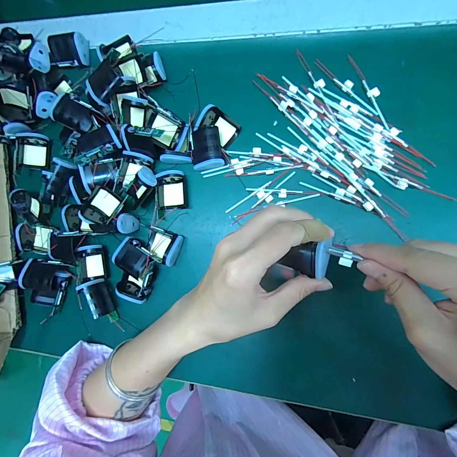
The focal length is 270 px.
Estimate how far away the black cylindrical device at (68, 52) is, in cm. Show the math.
Edge pixels: (48, 46), (89, 46)
Real size ≈ 5.4 cm
Apparent size = 89 - 48 = 41 px
Distance = focal length × real size / apparent size = 270 × 5.4 / 41 = 35.6 cm
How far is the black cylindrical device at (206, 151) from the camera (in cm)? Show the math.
Edge pixels: (208, 126), (208, 170)
Real size ≈ 4.8 cm
Apparent size = 170 - 126 = 44 px
Distance = focal length × real size / apparent size = 270 × 4.8 / 44 = 29.5 cm
